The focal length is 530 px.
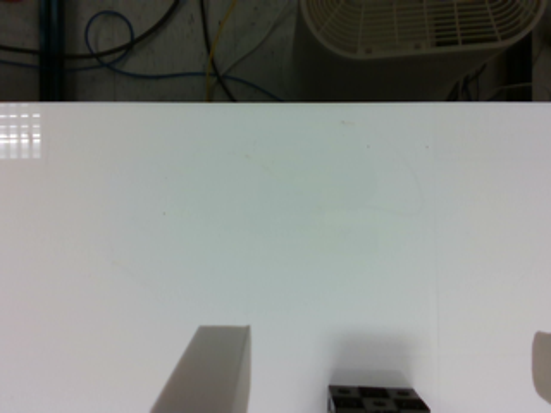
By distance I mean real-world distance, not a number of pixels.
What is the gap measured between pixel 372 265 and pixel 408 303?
1.36 inches

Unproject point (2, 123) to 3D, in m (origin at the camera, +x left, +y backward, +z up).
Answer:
(0.182, -0.355, 0.055)

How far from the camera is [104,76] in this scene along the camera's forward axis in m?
1.120

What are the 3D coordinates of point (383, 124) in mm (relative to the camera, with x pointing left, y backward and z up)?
(-71, -355, 54)

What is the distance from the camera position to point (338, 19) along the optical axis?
76.9 cm

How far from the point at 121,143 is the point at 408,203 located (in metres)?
0.196

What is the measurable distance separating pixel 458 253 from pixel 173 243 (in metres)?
0.190

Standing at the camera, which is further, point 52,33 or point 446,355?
point 52,33

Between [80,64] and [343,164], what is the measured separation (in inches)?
36.62

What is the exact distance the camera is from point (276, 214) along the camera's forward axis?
13.90 inches

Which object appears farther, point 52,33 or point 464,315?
point 52,33

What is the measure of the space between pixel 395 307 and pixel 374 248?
0.135 ft

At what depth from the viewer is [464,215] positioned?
13.93 inches

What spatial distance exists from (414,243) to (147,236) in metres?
0.178

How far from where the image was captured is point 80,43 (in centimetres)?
111.9

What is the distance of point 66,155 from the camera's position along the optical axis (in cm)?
35.4

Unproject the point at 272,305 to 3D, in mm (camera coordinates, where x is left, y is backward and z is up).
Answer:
(3, -352, -66)

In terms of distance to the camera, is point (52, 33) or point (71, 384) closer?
point (71, 384)

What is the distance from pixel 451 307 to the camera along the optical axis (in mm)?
352

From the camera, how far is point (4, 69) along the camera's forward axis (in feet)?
3.667

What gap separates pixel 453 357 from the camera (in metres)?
0.352
